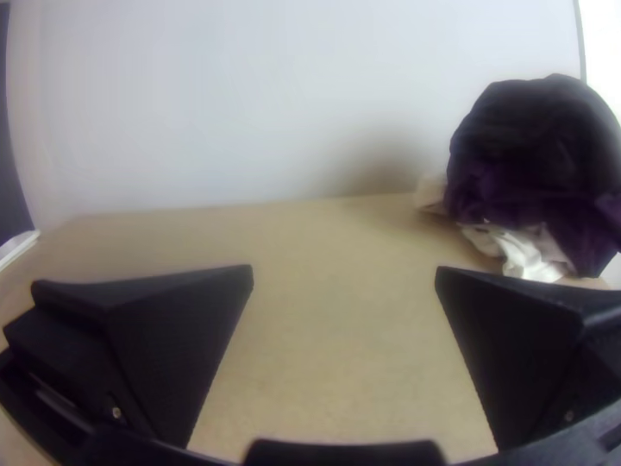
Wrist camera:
the surface at x=315, y=296 depth from viewpoint: 32.2 cm
the white cloth @ x=527, y=252 ↔ the surface at x=394, y=172 distance: 41.8 cm
the white cloth @ x=527, y=252 depth (from camera): 26.7 cm
depth of the surface at x=573, y=276: 23.4 cm
